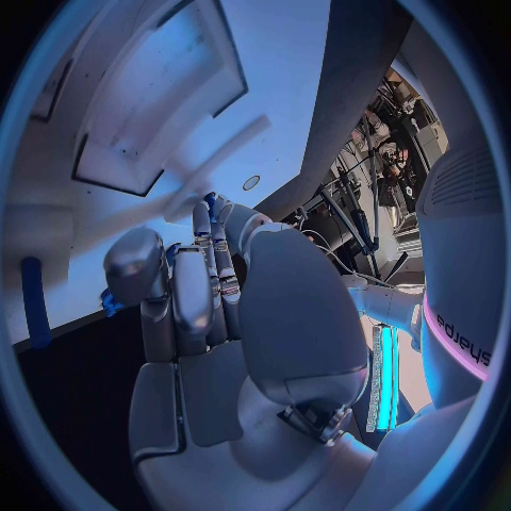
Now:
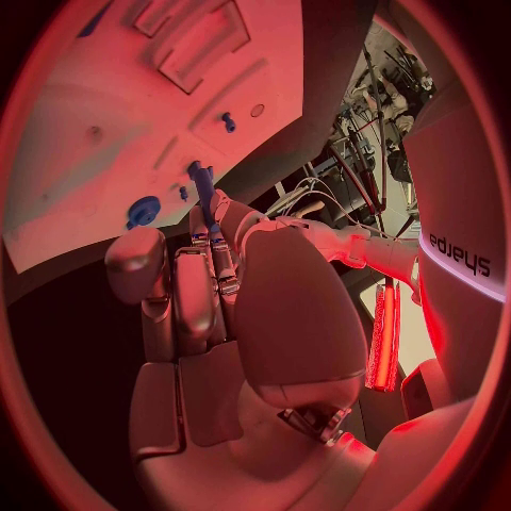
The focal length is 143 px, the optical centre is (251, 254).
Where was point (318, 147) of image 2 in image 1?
[311, 193]
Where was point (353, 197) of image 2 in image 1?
[343, 231]
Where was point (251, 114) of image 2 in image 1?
[244, 187]
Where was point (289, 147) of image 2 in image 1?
[282, 202]
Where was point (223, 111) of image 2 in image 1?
[206, 192]
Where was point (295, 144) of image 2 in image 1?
[289, 198]
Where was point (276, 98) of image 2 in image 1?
[274, 164]
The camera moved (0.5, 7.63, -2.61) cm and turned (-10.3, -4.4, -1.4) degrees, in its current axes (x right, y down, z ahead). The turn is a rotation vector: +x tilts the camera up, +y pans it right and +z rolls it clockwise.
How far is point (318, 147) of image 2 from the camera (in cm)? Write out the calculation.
In image 1: (311, 193)
Lens distortion: too large to triangulate
Depth by eye: about 48.4 cm
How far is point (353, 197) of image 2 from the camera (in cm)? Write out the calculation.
In image 1: (343, 231)
Lens distortion: too large to triangulate
Depth by eye: about 122.6 cm
